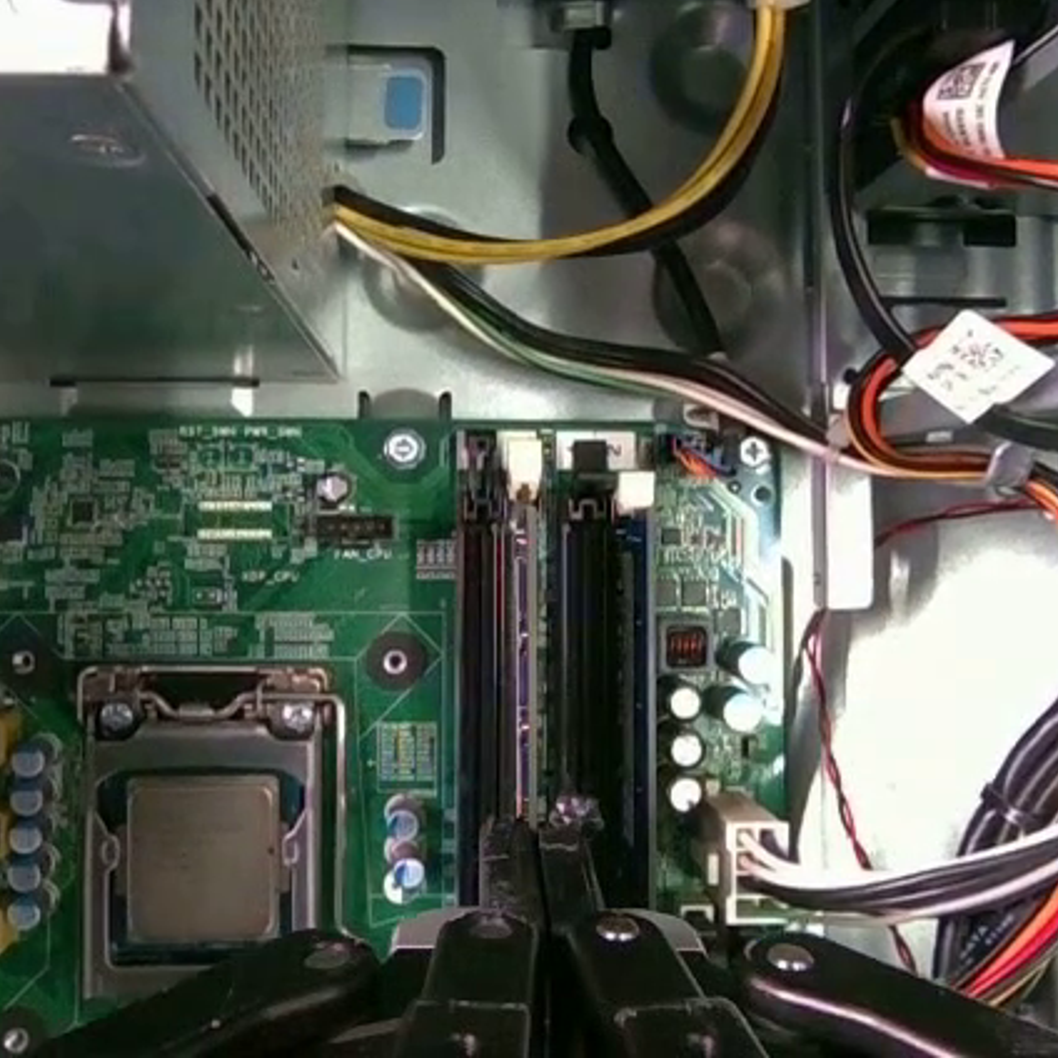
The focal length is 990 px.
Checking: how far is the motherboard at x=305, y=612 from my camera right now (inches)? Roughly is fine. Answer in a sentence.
The motherboard at x=305, y=612 sits 8 inches from the camera.
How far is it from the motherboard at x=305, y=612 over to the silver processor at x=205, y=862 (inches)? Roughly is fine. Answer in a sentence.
As the crow flies, the motherboard at x=305, y=612 to the silver processor at x=205, y=862 is 2 inches.
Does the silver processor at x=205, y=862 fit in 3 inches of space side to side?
Yes.
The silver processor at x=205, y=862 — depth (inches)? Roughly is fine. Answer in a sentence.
The range from the camera to the silver processor at x=205, y=862 is 8 inches.
